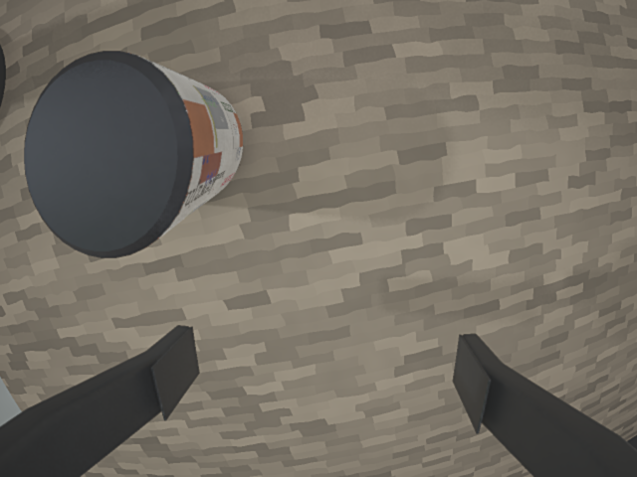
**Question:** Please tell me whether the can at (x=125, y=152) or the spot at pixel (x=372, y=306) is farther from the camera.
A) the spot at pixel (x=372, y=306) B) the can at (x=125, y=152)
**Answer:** A) the spot at pixel (x=372, y=306)

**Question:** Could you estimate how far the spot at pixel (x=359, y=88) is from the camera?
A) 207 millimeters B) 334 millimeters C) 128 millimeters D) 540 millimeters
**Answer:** A) 207 millimeters

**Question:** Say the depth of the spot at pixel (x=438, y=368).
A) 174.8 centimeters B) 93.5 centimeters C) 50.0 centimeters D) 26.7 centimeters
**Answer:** D) 26.7 centimeters

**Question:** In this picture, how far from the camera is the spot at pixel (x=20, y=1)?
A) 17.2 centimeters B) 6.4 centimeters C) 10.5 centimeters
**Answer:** A) 17.2 centimeters

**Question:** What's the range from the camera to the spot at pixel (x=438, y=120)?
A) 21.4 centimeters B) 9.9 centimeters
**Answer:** A) 21.4 centimeters

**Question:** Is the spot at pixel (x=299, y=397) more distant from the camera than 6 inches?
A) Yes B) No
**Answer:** A) Yes

